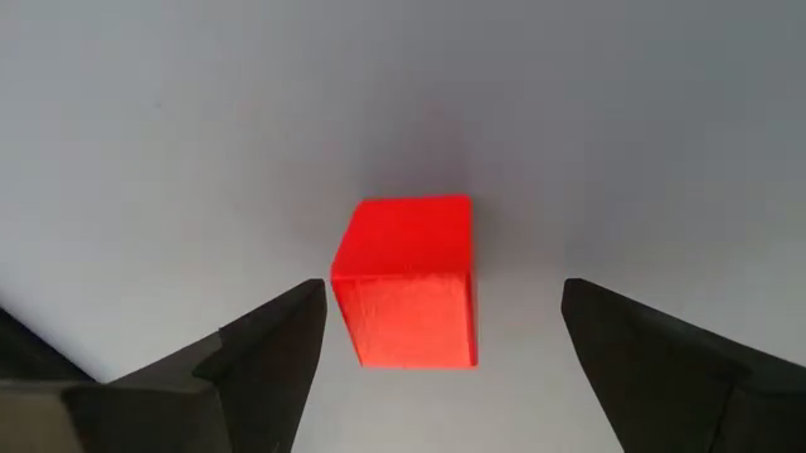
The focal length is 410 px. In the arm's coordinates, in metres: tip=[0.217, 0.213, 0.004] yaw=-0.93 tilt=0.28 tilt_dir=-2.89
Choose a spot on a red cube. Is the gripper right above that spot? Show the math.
Red cube: at (407, 281)
Spot straight below the gripper: (444, 301)
Gap right in the picture: about -0.008 m
Gap up in the picture: about 0.022 m
Picture right, in the arm's axes = (cos(yaw), sin(yaw)) = (cos(-0.93), sin(-0.93)) = (0.598, -0.802)
Picture up, in the arm's axes = (-sin(yaw), cos(yaw)) = (0.802, 0.598)
Move = gap right * picture right + gap up * picture up = -0.008 * (0.598, -0.802) + 0.022 * (0.802, 0.598) = (0.013, 0.020) m
Goal = tip + move = (0.217, 0.213) + (0.013, 0.020) = (0.230, 0.233) m
Length of the move = sqrt(0.013^2 + 0.020^2) = 0.024 m
Lined up (within 0.02 m)? 0.024 >= 0.02, so no
